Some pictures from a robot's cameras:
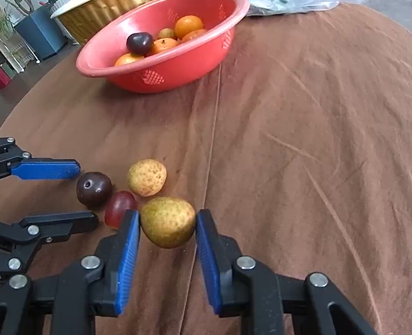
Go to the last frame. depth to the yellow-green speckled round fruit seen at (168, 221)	111 mm.
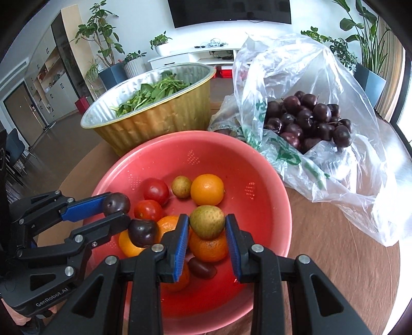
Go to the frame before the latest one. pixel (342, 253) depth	117 mm.
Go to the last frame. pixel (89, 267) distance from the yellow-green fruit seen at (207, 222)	117 mm.
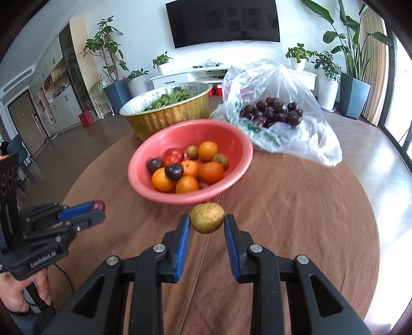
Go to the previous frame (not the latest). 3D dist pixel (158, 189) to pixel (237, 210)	92 mm.
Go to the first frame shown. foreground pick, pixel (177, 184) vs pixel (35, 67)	Pixel (177, 184).
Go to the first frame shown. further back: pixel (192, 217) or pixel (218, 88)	Pixel (218, 88).
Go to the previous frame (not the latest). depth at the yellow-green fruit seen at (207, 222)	113 mm.
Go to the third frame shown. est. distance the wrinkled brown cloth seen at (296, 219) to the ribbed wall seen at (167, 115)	294 mm.
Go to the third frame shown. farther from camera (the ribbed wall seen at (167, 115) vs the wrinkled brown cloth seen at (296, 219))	The ribbed wall.
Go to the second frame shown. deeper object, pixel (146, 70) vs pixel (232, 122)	Pixel (146, 70).
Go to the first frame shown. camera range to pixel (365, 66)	192 mm.
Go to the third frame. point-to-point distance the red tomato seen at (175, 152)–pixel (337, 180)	315 mm.
